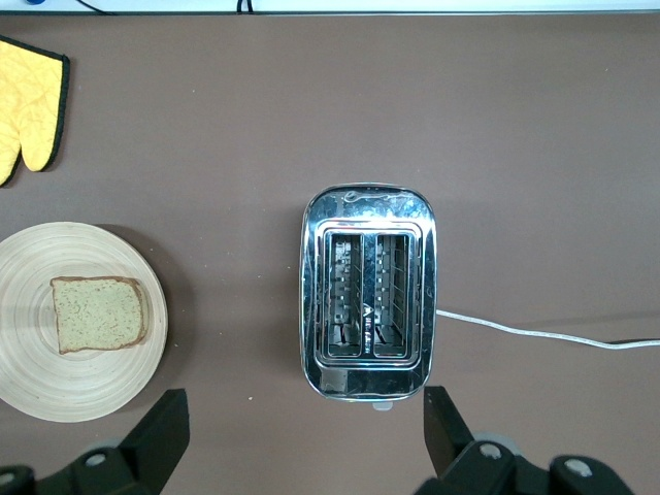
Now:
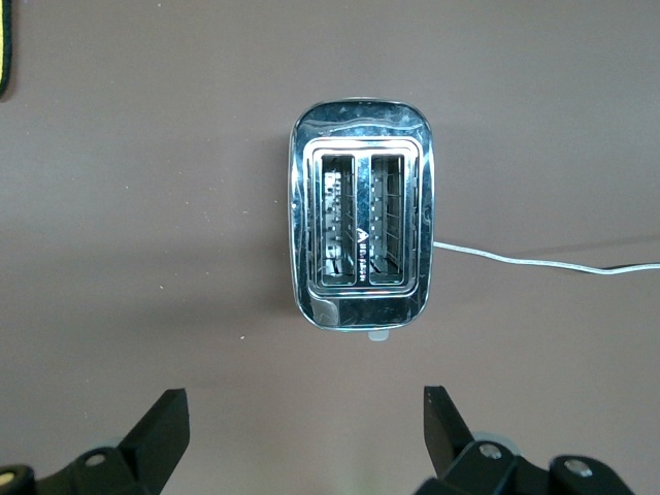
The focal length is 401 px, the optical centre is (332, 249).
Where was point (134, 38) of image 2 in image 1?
[169, 118]
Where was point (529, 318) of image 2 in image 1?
[536, 390]
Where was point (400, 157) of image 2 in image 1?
[405, 236]
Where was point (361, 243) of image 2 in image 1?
[366, 317]
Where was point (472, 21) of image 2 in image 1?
[475, 108]
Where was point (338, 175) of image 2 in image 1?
[348, 247]
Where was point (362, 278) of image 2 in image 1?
[367, 351]
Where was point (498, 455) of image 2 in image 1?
on the gripper
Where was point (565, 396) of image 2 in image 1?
hidden
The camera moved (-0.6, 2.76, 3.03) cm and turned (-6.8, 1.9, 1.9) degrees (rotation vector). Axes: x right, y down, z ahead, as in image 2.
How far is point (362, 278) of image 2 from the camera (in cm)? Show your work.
Same point in image 1: (367, 351)
Lens distortion: small
With the camera's turn undone = (367, 351) rotated by (6.8, -1.9, -1.9) degrees = (355, 300)
Shift in y = 300 - 278 = 22 px
Pixels from centre = 300 - 249 = 51 px
Depth = (focal length * move down - pixels from centre * move ahead) / shift = (401 * 2.76 - 51 * 3.03) / 22 = (1106.76 - 154.53) / 22 = 952.23 / 22 = 43.3 cm
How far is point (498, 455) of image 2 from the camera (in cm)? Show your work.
Same point in image 1: it moves with the camera, so can't triangulate
Estimated depth: about 10.2 cm
